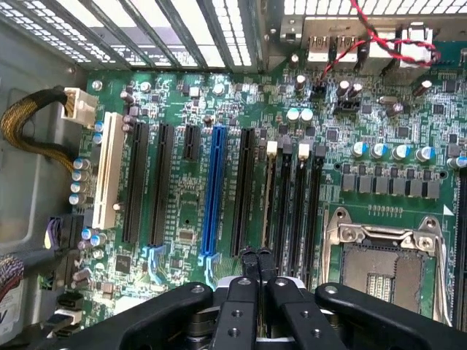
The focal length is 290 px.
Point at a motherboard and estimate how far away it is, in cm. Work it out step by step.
Pixel: (219, 182)
Opposite edges: (74, 196), (459, 193)
Span in pixels = √((459 − 74)² + (196 − 193)²) = 385 px
Actual span ≈ 26.8 cm
Distance from the camera = focal length × actual span ÷ span in pixels = 290 × 26.8 ÷ 385 = 20.2 cm
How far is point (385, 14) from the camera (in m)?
0.162
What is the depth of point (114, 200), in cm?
21.5
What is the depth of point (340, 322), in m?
0.097
